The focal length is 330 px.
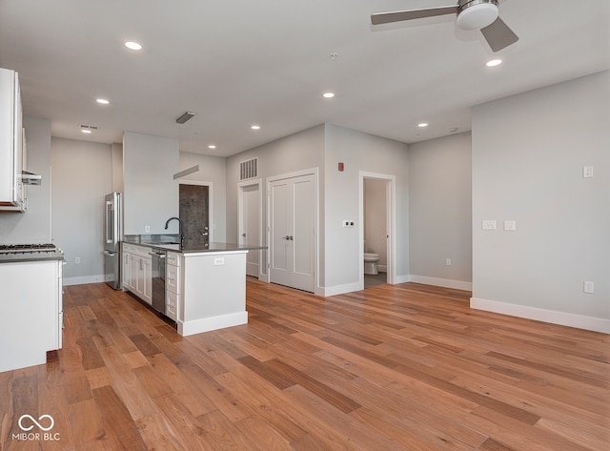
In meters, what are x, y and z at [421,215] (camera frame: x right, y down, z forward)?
(2.33, -0.19, 6.54)

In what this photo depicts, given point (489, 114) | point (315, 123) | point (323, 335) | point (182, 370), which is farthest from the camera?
point (315, 123)

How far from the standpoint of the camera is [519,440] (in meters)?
1.80

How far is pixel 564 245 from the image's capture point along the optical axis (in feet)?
12.6

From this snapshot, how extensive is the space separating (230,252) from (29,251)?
7.00ft

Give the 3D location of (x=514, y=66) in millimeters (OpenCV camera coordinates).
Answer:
(2199, -1673, 3451)

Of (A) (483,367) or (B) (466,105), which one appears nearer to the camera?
(A) (483,367)

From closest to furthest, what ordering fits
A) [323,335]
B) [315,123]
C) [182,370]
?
1. [182,370]
2. [323,335]
3. [315,123]

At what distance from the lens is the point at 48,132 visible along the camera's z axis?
206 inches

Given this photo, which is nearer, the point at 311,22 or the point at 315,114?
the point at 311,22

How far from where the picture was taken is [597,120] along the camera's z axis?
11.9ft

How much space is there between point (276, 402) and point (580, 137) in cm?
427

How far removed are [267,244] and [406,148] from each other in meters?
3.48

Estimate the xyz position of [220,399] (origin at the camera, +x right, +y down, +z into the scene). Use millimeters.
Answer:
(-571, 1173, 2221)

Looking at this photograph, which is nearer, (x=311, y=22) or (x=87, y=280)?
(x=311, y=22)

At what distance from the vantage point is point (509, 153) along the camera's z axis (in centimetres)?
429

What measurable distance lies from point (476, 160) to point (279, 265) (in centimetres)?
377

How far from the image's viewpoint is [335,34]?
2.85m

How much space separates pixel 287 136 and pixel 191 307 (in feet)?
12.5

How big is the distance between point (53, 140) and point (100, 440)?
635cm

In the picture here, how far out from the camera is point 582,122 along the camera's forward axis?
3.73 metres

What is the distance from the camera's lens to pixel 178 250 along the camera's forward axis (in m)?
3.52

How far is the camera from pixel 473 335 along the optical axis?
3.52 meters
